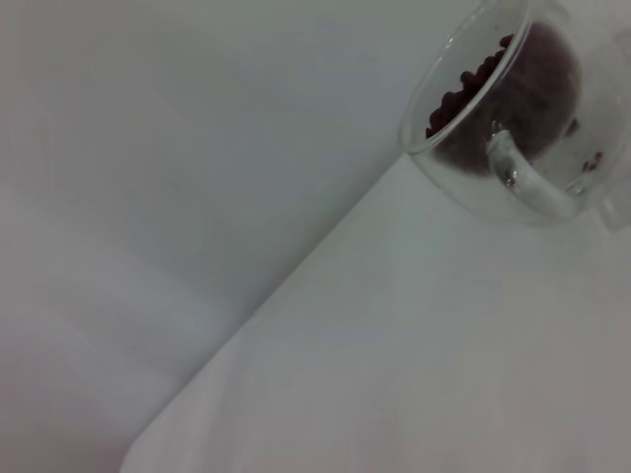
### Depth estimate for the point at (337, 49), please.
About 479 millimetres.

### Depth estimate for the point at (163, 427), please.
About 771 millimetres.

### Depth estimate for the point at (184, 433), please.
About 669 millimetres.

